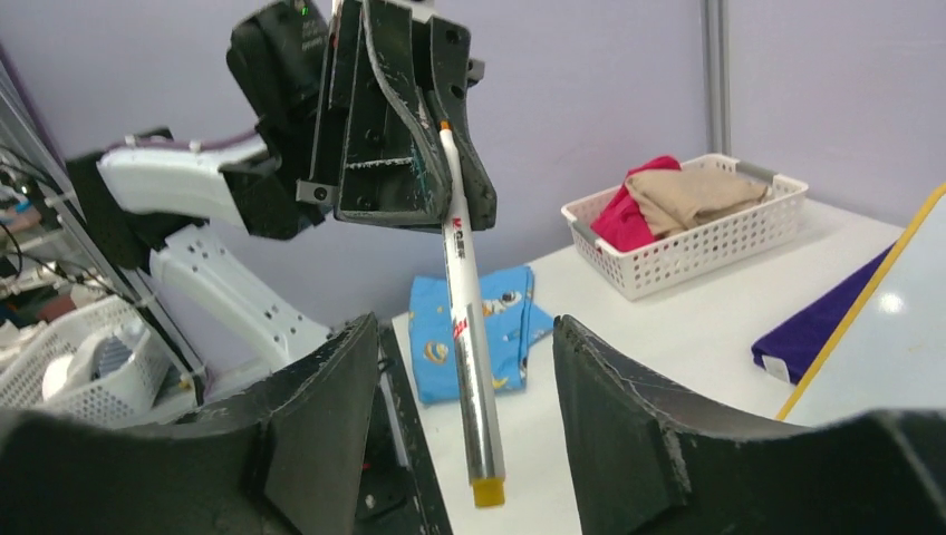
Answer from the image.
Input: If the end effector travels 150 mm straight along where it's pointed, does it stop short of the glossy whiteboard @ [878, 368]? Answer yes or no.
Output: no
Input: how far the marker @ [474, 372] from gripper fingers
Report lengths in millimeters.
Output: roughly 15 mm
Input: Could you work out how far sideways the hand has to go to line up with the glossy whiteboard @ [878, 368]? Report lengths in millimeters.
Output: 276 mm right
